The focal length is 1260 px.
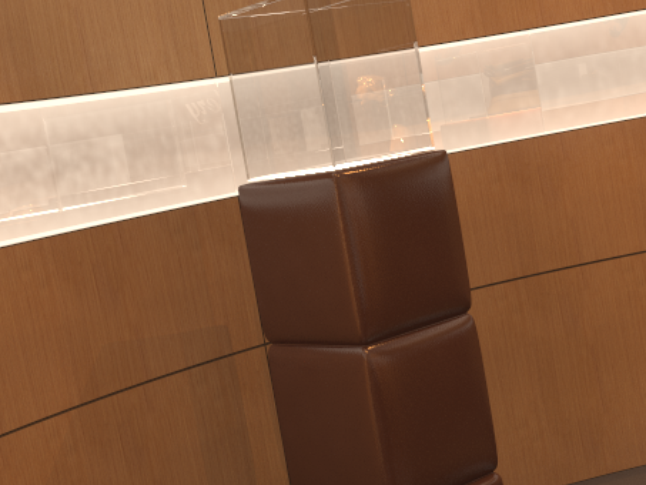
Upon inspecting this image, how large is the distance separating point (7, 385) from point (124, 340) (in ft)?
1.55

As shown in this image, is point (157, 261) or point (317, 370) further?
point (157, 261)

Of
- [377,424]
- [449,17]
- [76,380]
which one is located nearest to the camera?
[377,424]

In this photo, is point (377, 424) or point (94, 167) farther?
point (94, 167)

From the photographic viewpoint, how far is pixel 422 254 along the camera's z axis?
142 inches

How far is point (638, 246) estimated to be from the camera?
16.3 ft

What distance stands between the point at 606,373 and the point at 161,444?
1883 millimetres

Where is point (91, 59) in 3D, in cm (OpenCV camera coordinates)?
(-72, -57, 390)

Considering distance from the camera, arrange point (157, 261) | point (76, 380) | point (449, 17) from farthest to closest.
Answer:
1. point (449, 17)
2. point (157, 261)
3. point (76, 380)

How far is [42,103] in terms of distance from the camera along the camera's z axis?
3752mm

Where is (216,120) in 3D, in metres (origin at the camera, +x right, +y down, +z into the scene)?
(-0.36, -0.41, 4.23)

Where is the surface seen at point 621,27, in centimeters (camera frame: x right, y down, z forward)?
(114, -82, 491)

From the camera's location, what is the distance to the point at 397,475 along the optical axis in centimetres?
352

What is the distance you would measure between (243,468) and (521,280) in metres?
1.34

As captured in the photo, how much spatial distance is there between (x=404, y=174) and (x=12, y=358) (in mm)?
1231

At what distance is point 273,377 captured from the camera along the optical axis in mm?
3809

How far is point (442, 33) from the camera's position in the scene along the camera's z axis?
4702 millimetres

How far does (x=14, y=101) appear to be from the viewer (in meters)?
3.67

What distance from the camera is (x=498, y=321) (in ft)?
15.8

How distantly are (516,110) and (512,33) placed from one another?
289 mm

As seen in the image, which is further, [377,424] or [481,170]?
[481,170]

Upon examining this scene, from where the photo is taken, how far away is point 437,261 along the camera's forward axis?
3645mm

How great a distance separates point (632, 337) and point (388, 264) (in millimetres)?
1804
